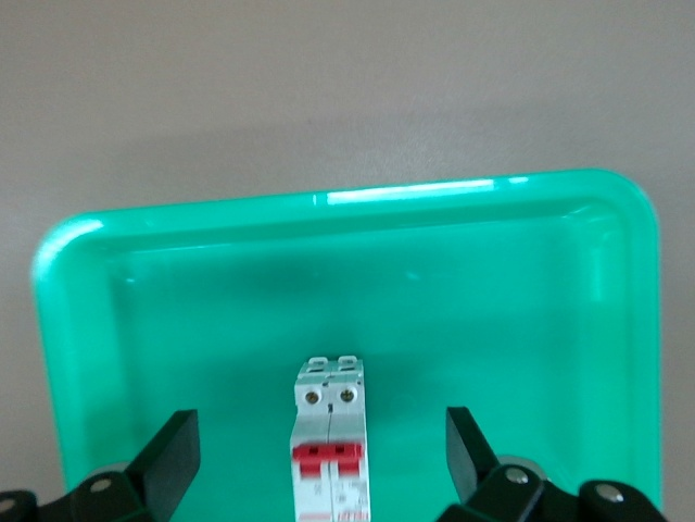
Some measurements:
Operator: In image coordinates, must the green tray at <495, 296> move up or down to reach the breaker?
Robot: down
Operator: Looking across the image horizontally, which side of the gripper fingers is the green tray at <495, 296> on?
Robot: right
Operator: Horizontal direction for moving the breaker to the green tray at <495, 296>? (left/right)
Robot: right
